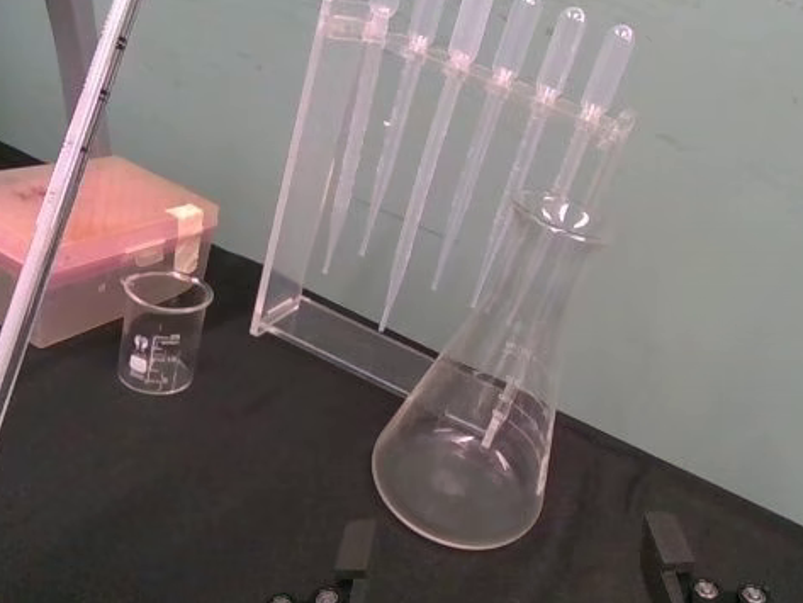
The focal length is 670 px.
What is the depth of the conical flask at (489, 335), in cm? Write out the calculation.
True size ≈ 15.6 cm
Edges: (443, 543), (520, 196)
Apparent size = sqrt((520 - 443)^2 + (543 - 196)^2) = 355 px
Distance = focal length * true size / apparent size = 670 * 15.6 / 355 = 29.4 cm
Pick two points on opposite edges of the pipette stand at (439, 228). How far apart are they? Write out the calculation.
True size ≈ 18.5 cm
Edges: (401, 394), (478, 59)
Apparent size = sqrt((478 - 401)^2 + (394 - 59)^2) = 344 px
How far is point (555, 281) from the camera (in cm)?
26.2
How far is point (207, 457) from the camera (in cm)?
30.0
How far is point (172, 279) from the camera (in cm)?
33.1
